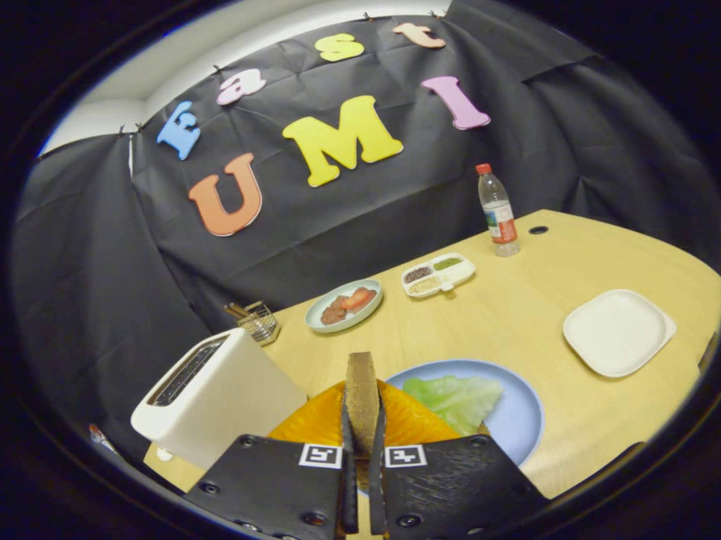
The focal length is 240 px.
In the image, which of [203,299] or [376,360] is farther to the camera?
[203,299]

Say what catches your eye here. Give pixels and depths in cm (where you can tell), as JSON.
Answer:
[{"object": "white toaster", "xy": [215, 394], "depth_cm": 16.1}, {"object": "white square plate", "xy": [619, 331]}, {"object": "red cap", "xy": [484, 169], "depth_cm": 42.6}, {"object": "tabletop", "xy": [530, 330], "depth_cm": 26.8}, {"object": "white divided tray", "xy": [438, 274], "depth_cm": 54.0}, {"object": "leafy greens", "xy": [457, 397], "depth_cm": 19.3}]

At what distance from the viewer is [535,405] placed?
0.14 metres

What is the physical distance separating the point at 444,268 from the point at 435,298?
0.400 ft

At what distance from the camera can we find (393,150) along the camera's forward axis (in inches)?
29.57

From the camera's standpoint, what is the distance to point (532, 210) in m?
0.77

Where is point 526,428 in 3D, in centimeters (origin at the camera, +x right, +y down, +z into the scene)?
(14.5, 16.2, 12.5)

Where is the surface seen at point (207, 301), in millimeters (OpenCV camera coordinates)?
(-694, 157, 927)

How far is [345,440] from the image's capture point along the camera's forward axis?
0.07 metres

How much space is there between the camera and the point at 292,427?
3.17 inches

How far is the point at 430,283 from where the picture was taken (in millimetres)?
523

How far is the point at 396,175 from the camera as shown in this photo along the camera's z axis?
0.78 metres

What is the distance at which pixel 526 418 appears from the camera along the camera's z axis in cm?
13.7

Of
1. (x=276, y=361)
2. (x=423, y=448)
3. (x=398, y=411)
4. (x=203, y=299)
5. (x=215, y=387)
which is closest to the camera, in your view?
(x=423, y=448)

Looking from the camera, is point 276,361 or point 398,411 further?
point 276,361

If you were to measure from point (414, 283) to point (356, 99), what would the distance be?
31.41 inches

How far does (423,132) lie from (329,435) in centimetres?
93.4

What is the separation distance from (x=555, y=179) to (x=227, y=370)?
1.20m
